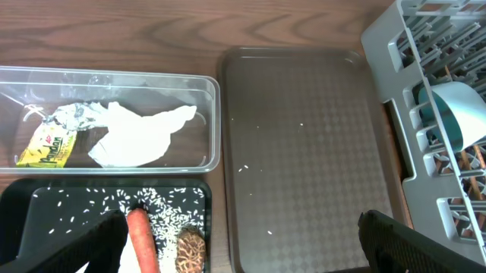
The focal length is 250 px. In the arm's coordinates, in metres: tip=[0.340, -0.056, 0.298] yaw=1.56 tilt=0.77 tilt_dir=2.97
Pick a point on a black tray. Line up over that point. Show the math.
Black tray: at (193, 196)
Where the gripper would land: (212, 216)
Offset right in the image ≈ -0.031 m
Offset up in the image ≈ 0.030 m
Image right, in the arm's axes = (cos(yaw), sin(yaw)) = (cos(1.56), sin(1.56)) = (0.011, 1.000)
Image up, in the arm's axes = (-sin(yaw), cos(yaw)) = (-1.000, 0.011)
Move = offset right * image right + offset up * image up = -0.031 * (0.011, 1.000) + 0.030 * (-1.000, 0.011) = (-0.030, -0.031) m
Target = tip + move = (0.340, -0.056) + (-0.030, -0.031) = (0.310, -0.087) m
Distance to move = sqrt((-0.030)^2 + (-0.031)^2) = 0.043 m
Lined up to begin with (within 0.02 m)? 0.043 >= 0.02, so no
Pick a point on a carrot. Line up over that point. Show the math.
Carrot: at (140, 239)
Where the gripper would land: (212, 216)
Offset right in the image ≈ -0.098 m
Offset up in the image ≈ -0.031 m
Image right, in the arm's axes = (cos(yaw), sin(yaw)) = (cos(1.56), sin(1.56)) = (0.011, 1.000)
Image up, in the arm's axes = (-sin(yaw), cos(yaw)) = (-1.000, 0.011)
Move = offset right * image right + offset up * image up = -0.098 * (0.011, 1.000) + (-0.031) * (-1.000, 0.011) = (0.030, -0.098) m
Target = tip + move = (0.340, -0.056) + (0.030, -0.098) = (0.370, -0.154) m
Distance to move = sqrt(0.030^2 + (-0.098)^2) = 0.102 m
Lined up to begin with (within 0.02 m)? 0.102 >= 0.02, so no
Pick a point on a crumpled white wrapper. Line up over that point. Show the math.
Crumpled white wrapper: at (137, 133)
Where the gripper would land: (212, 216)
Offset right in the image ≈ -0.122 m
Offset up in the image ≈ 0.122 m
Image right, in the arm's axes = (cos(yaw), sin(yaw)) = (cos(1.56), sin(1.56)) = (0.011, 1.000)
Image up, in the arm's axes = (-sin(yaw), cos(yaw)) = (-1.000, 0.011)
Move = offset right * image right + offset up * image up = -0.122 * (0.011, 1.000) + 0.122 * (-1.000, 0.011) = (-0.123, -0.121) m
Target = tip + move = (0.340, -0.056) + (-0.123, -0.121) = (0.217, -0.177) m
Distance to move = sqrt((-0.123)^2 + (-0.121)^2) = 0.173 m
Lined up to begin with (within 0.02 m)? 0.173 >= 0.02, so no
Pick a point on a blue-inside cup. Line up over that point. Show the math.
Blue-inside cup: at (455, 114)
Where the gripper would land: (212, 216)
Offset right in the image ≈ 0.339 m
Offset up in the image ≈ 0.145 m
Image right, in the arm's axes = (cos(yaw), sin(yaw)) = (cos(1.56), sin(1.56)) = (0.011, 1.000)
Image up, in the arm's axes = (-sin(yaw), cos(yaw)) = (-1.000, 0.011)
Move = offset right * image right + offset up * image up = 0.339 * (0.011, 1.000) + 0.145 * (-1.000, 0.011) = (-0.141, 0.341) m
Target = tip + move = (0.340, -0.056) + (-0.141, 0.341) = (0.199, 0.285) m
Distance to move = sqrt((-0.141)^2 + 0.341^2) = 0.369 m
Lined up to begin with (within 0.02 m)? 0.369 >= 0.02, so no
